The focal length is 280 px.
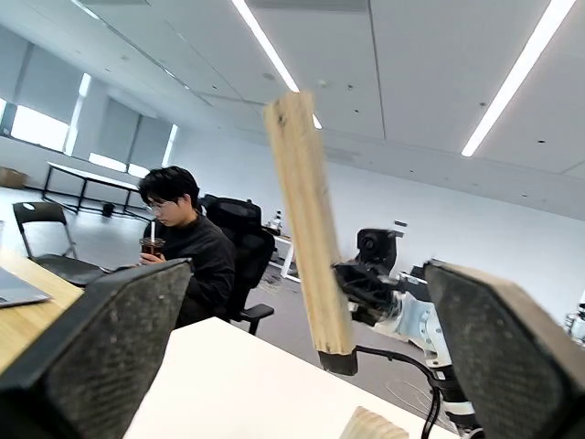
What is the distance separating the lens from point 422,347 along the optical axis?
32.7cm

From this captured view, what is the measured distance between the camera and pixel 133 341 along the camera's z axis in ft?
0.207

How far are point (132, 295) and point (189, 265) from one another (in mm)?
29

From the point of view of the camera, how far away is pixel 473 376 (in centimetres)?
7.1

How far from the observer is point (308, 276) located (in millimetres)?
306

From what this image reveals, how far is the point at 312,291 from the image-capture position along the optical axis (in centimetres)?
30.7

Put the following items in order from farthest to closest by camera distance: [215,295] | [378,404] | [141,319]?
[215,295] > [378,404] > [141,319]

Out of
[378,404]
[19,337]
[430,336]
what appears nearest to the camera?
[430,336]

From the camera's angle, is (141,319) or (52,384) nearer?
(52,384)

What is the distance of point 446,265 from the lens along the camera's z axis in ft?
0.271

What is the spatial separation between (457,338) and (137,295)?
0.084m

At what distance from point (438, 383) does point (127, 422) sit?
1.157 feet

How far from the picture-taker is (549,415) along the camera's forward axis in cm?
5.2

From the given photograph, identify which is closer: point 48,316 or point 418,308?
point 418,308

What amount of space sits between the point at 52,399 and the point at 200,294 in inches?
43.66

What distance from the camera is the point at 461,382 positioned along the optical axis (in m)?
0.075

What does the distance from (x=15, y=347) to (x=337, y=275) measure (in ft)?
1.861

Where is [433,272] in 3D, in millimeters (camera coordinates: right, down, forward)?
(41, 9, 85)

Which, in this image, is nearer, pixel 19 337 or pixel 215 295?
pixel 19 337

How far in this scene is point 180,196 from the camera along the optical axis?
1.090m

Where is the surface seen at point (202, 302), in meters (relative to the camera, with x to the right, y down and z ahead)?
(-0.386, 0.237, 1.079)

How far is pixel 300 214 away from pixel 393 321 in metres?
0.169

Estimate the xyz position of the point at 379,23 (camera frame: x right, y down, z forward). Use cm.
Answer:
(53.7, -149.6, 189.7)
